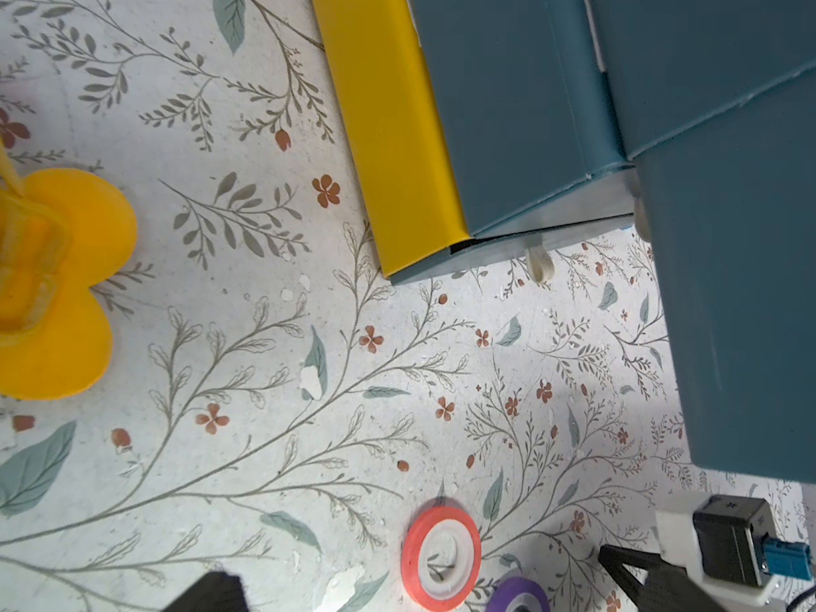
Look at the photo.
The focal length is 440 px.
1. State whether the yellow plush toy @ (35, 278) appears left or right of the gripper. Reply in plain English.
To bring the tool in line with the yellow plush toy @ (35, 278), nudge it left.
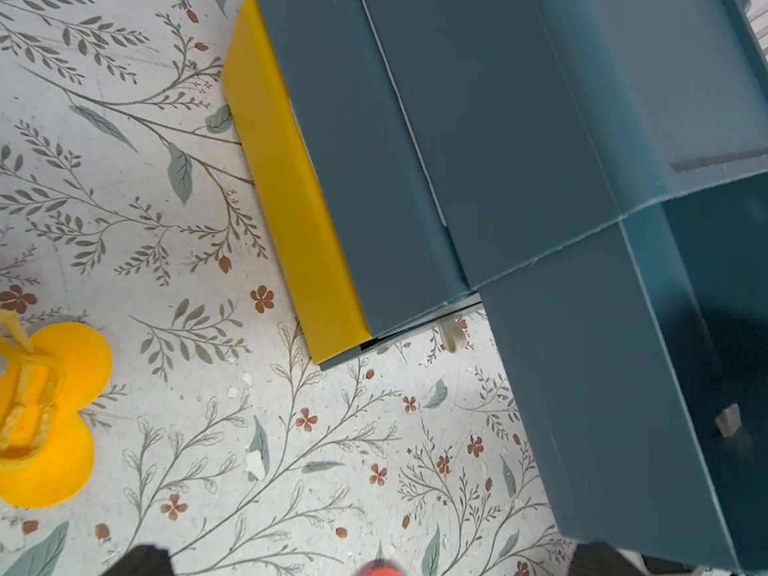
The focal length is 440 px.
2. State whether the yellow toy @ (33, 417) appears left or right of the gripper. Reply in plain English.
To bring the tool in line with the yellow toy @ (33, 417), nudge it left.
